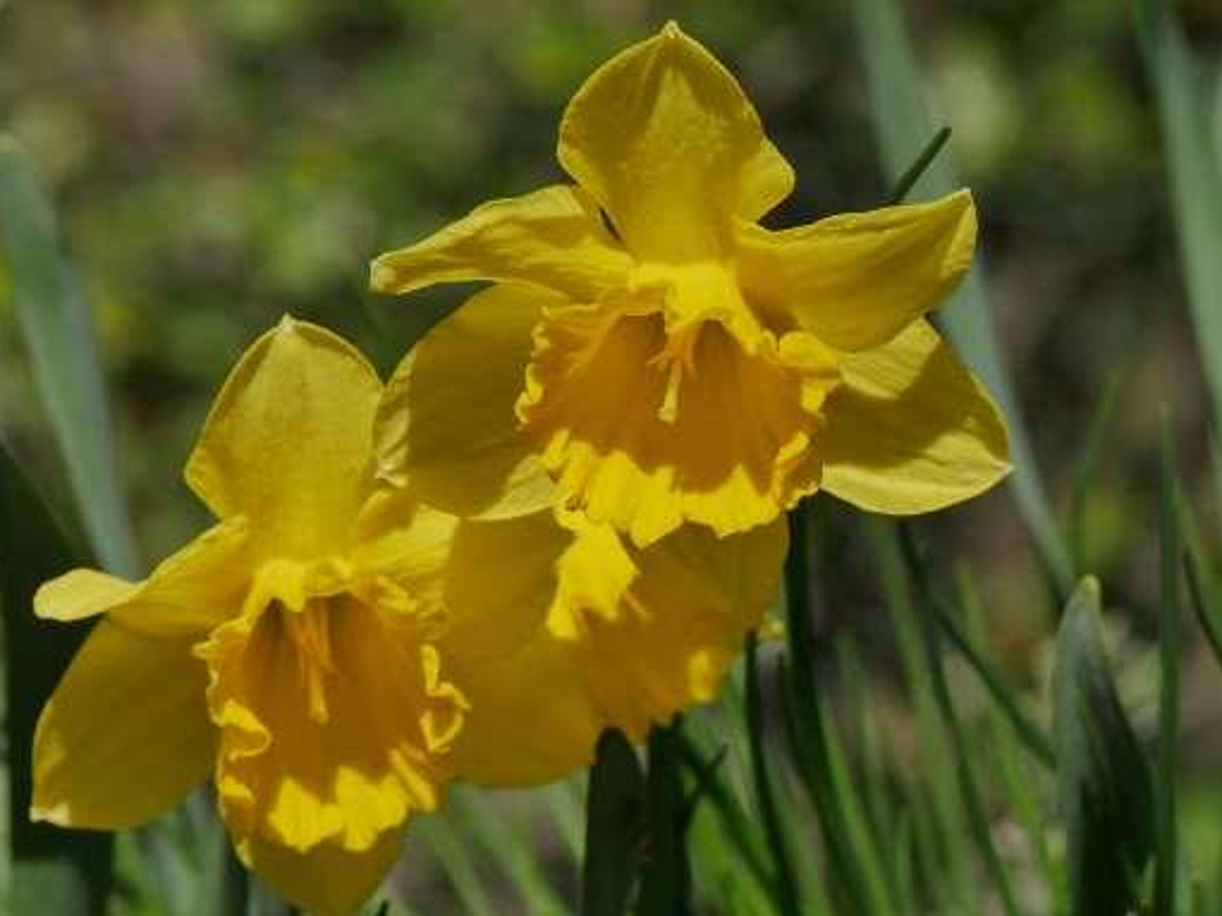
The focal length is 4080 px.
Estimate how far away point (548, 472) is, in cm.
61.4
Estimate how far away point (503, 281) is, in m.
0.621
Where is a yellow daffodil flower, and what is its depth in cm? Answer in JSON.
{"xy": [687, 331], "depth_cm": 62.2}
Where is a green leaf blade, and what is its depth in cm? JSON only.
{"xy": [63, 352], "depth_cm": 72.7}
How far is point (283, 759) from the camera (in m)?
0.631
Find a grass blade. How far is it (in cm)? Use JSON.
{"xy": [32, 646], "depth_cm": 64.5}
